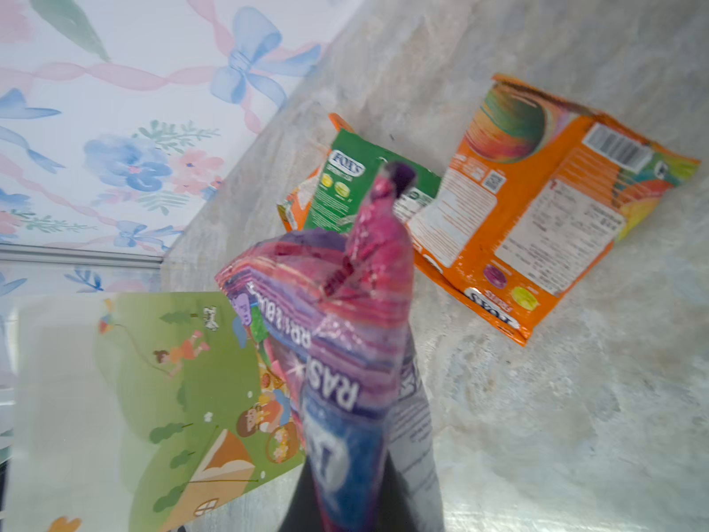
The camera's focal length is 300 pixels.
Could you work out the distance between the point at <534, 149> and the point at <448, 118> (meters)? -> 0.107 m.
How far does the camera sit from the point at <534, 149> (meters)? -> 0.205 m.
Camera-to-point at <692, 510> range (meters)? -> 0.174 m.
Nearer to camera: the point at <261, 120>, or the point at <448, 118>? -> The point at <448, 118>.
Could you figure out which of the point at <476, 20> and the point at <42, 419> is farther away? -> The point at <476, 20>.
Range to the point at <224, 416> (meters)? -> 0.299 m.
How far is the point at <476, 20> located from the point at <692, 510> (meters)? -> 0.361 m.
